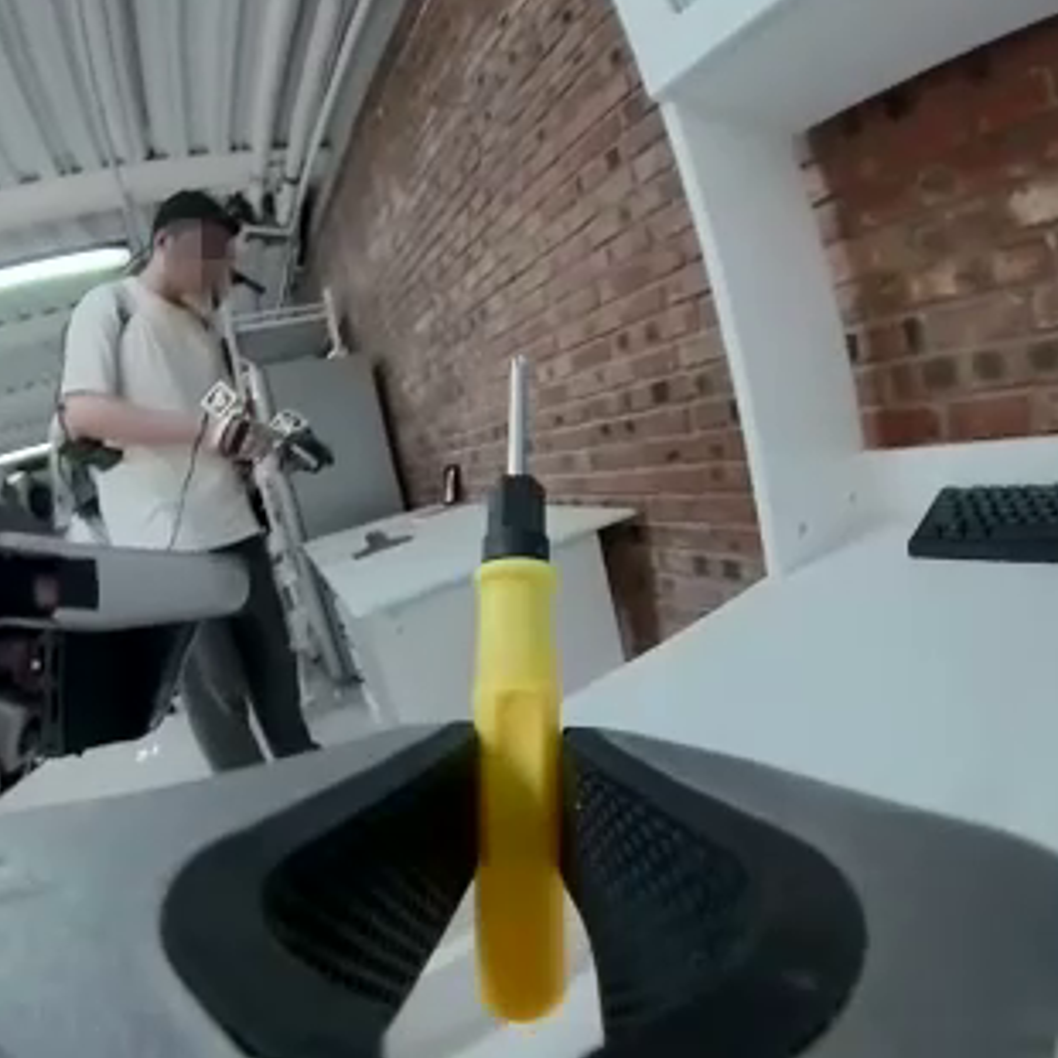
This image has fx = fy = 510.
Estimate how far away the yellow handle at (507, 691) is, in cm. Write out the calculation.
Physical span ~ 1.9 cm
Edges: (476, 691), (561, 691)
Apparent span = 561 - 476 = 85 px
Depth = focal length * physical span / apparent span = 510 * 1.9 / 85 = 11.4 cm
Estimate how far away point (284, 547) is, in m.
2.37
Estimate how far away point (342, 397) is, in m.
2.31
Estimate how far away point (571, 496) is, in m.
1.34
